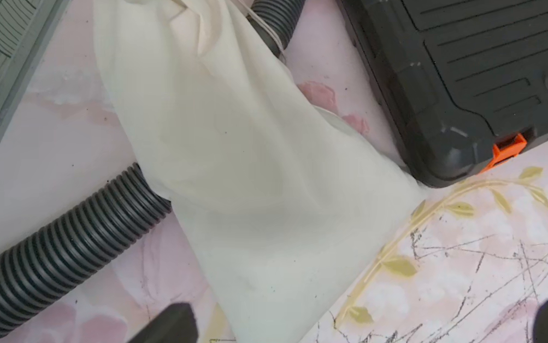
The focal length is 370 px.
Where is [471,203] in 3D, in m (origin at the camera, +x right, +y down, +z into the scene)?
(0.189, 0.031, 0.328)

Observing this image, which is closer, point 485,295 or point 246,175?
point 246,175

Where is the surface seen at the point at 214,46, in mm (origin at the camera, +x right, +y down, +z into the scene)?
(-38, -80, 259)

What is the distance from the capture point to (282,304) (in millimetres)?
262

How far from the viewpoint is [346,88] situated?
1.192ft

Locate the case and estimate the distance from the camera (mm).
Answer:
[499,21], 289 mm

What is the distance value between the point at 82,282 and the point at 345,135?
0.212 meters

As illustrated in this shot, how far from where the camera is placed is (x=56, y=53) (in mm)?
389

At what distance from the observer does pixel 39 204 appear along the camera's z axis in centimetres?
35.2

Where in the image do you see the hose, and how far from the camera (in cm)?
(17,272), 29.9 cm

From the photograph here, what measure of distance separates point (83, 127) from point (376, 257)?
277 mm

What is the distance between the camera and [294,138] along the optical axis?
255 mm

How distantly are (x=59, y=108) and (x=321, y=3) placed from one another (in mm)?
262

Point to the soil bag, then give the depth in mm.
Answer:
(210, 113), 248 mm

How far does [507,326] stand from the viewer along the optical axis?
300 mm

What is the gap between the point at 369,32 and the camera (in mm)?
312

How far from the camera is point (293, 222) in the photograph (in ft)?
0.813

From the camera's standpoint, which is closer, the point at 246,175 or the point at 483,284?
the point at 246,175

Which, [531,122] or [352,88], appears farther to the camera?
[352,88]

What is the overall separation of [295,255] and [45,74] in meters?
0.287
